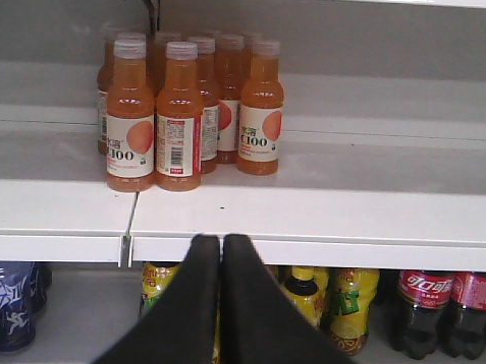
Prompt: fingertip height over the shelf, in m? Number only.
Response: 0.239

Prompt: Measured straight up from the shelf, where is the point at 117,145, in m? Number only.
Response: 0.066

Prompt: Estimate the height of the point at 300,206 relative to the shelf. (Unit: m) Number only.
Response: 0.000

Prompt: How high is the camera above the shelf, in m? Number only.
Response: 0.311

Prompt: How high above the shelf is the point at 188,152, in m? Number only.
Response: 0.057

